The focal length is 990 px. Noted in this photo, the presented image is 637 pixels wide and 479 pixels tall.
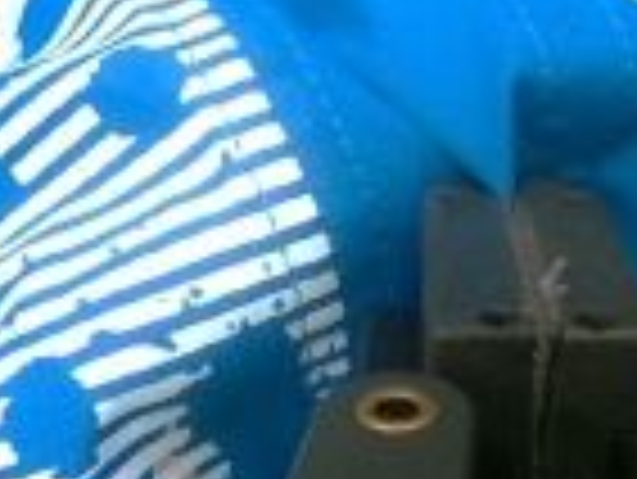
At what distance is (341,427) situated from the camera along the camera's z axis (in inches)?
2.86

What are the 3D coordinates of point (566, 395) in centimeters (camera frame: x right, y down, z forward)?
(2.1, 1.3, 8.1)

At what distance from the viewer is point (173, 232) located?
0.103 m

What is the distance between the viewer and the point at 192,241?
10.2 centimetres

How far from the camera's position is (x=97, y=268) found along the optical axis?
10.2 centimetres

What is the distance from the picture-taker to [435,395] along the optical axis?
7.5 cm

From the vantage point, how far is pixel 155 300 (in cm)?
9.9

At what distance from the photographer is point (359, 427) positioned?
0.072 m

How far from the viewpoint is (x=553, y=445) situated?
82 millimetres

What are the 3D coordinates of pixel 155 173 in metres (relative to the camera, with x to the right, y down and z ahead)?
(-0.017, -0.007, 0.107)

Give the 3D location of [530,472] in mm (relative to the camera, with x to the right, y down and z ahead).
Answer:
(18, 20, 83)

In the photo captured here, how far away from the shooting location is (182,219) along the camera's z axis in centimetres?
10.4
